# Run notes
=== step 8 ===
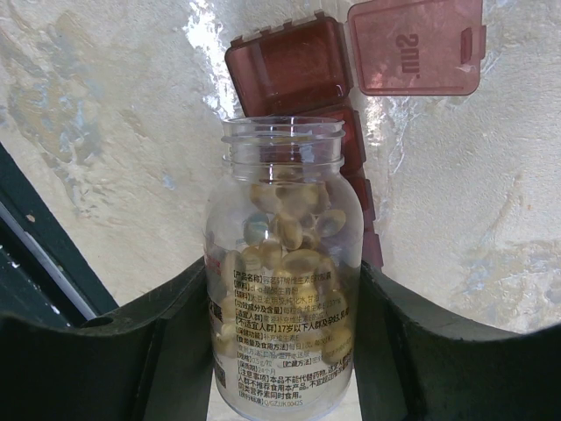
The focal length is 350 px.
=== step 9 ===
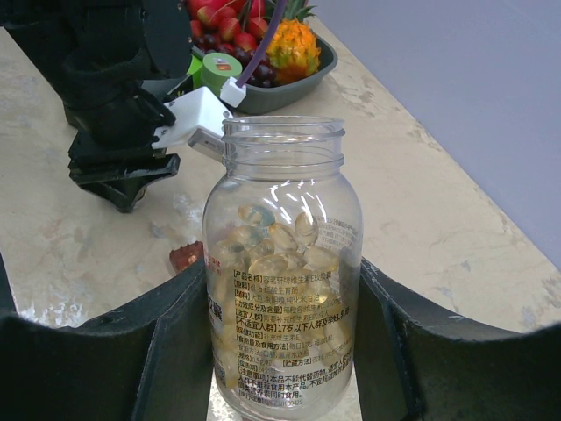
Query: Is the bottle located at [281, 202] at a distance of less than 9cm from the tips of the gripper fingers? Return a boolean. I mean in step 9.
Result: true
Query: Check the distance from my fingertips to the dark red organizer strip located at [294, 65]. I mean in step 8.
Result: approx 7.6cm
